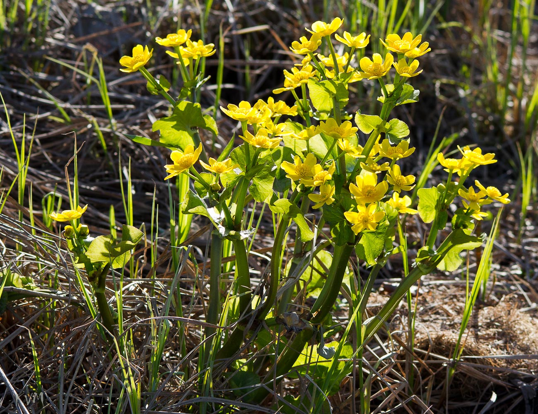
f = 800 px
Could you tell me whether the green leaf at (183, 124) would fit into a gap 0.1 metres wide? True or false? true
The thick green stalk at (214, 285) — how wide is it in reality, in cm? About 1.0 centimetres, judging by the image.
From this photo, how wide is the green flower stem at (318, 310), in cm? Something like 1.4 centimetres.
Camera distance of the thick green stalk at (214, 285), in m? 0.801 metres from the camera.
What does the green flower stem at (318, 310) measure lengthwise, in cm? 17.0 centimetres.
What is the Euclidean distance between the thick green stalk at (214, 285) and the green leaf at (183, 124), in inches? I'd say 6.4 inches.
